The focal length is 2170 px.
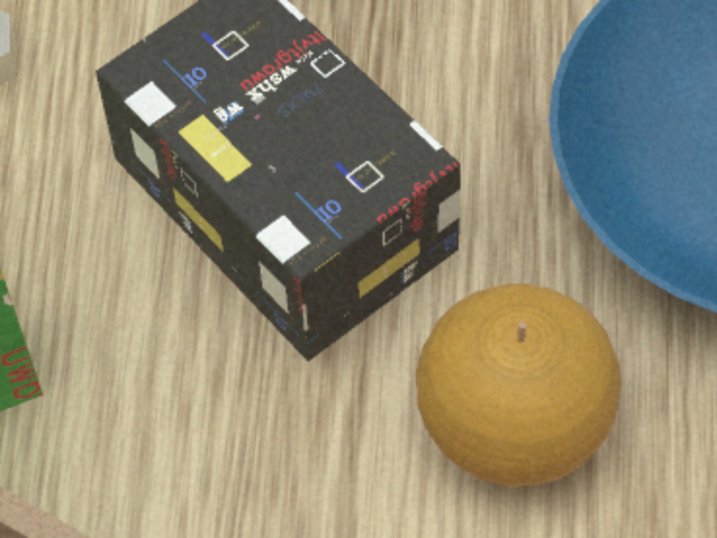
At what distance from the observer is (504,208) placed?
83.8 centimetres

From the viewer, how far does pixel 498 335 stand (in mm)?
736

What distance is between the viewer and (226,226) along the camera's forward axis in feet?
2.579

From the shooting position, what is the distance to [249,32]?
809 mm

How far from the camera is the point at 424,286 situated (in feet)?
2.695
